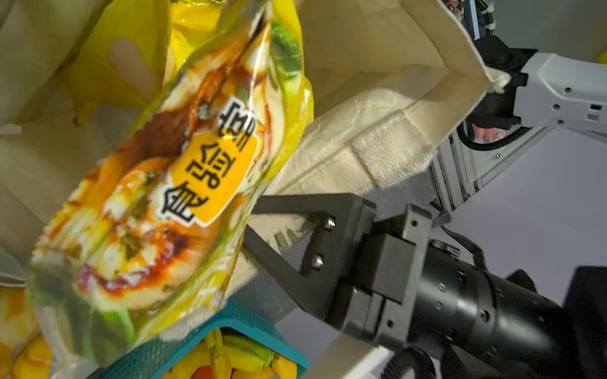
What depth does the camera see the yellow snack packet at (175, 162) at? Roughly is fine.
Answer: I'd say 80 mm.
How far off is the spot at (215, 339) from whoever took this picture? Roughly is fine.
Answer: About 483 mm from the camera.
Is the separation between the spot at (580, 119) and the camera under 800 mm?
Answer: Yes
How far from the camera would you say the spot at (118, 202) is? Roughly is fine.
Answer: The spot at (118, 202) sits about 80 mm away.
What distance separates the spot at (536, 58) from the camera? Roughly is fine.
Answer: I'd say 378 mm.
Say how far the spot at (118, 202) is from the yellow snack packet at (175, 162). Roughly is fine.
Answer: Just about 17 mm.
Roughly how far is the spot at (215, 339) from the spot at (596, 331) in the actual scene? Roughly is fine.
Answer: Estimated: 426 mm.
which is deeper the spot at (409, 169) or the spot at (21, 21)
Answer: It would be the spot at (409, 169).
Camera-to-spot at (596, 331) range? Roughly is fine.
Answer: Looks like 187 mm.
